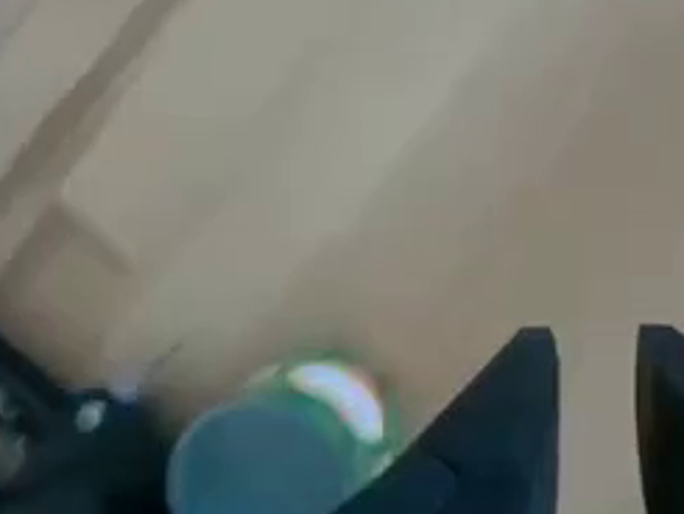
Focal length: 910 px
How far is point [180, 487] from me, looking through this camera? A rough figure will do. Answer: Roughly 31 cm.
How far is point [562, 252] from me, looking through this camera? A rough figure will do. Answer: Roughly 31 cm.
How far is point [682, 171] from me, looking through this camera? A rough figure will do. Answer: Roughly 29 cm.
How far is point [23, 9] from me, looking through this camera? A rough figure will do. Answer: Roughly 36 cm.
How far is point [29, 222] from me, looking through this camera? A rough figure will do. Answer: Roughly 37 cm.
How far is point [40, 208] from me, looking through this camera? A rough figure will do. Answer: Roughly 37 cm.
